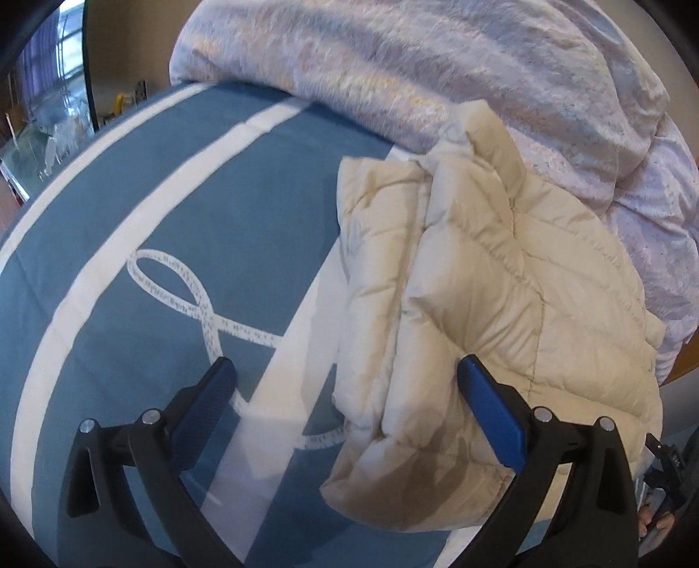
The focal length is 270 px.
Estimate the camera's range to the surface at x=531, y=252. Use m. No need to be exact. 0.17
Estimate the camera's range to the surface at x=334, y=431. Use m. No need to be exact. 0.11
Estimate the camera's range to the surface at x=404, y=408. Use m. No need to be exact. 0.09
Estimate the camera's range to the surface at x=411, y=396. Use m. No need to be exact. 0.09
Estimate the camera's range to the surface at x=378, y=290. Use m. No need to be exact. 0.11
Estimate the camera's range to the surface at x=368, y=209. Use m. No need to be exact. 0.14
